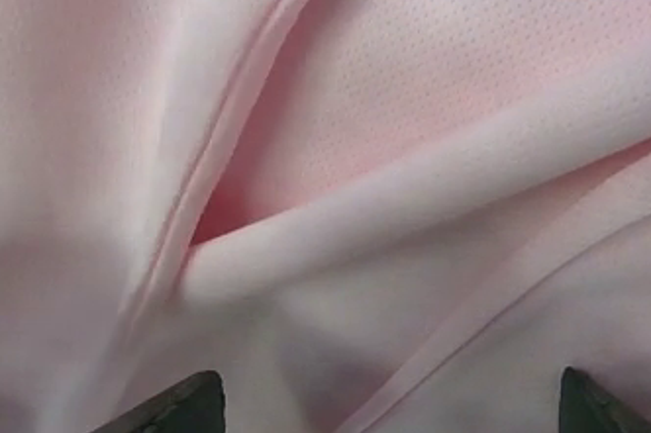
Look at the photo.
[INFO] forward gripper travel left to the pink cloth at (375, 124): 1.2 in
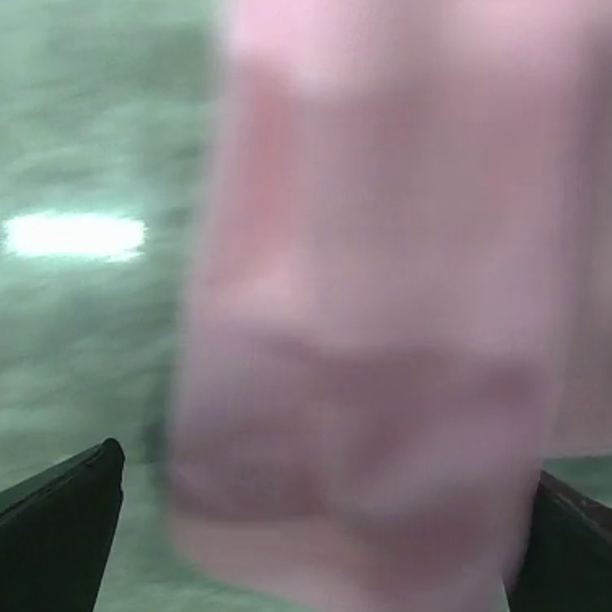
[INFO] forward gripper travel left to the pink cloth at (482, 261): 0.6 in
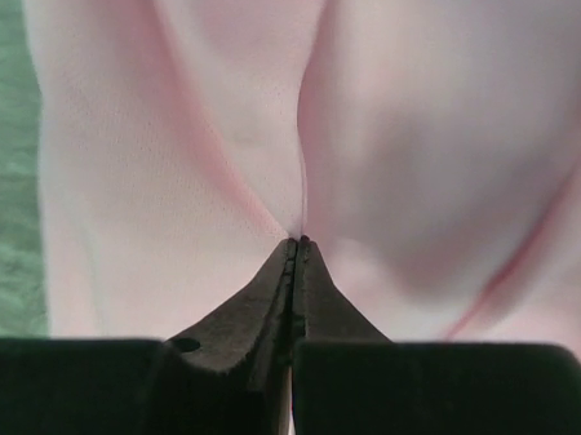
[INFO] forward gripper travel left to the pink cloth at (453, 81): 1.2 in
